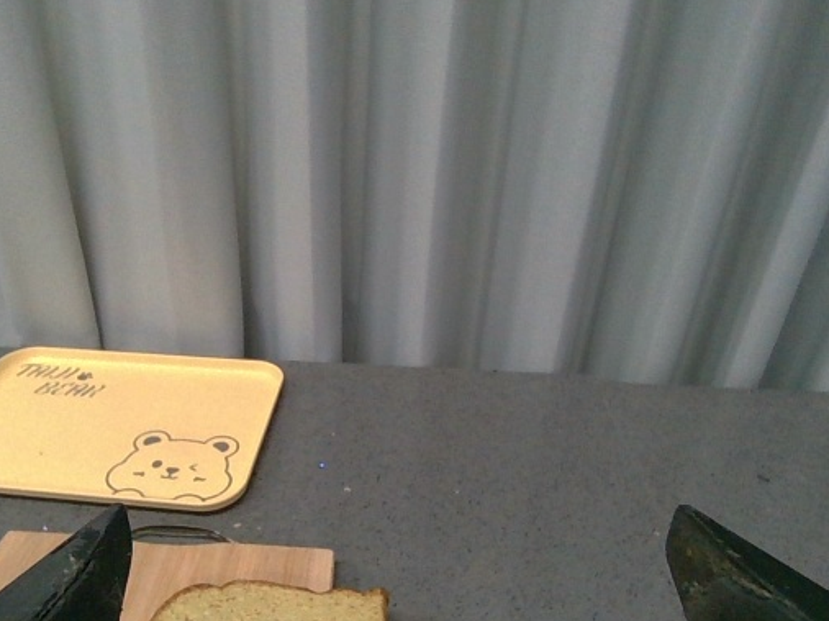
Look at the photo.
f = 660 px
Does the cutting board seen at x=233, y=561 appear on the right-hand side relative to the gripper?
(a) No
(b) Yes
(a)
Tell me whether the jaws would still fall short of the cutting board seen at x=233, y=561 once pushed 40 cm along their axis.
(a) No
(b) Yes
(a)
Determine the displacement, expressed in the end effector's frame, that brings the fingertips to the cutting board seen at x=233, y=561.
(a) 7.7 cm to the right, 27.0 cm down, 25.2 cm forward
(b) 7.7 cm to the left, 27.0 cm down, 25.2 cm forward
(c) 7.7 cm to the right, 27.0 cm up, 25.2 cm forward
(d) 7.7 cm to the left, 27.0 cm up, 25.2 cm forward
(b)
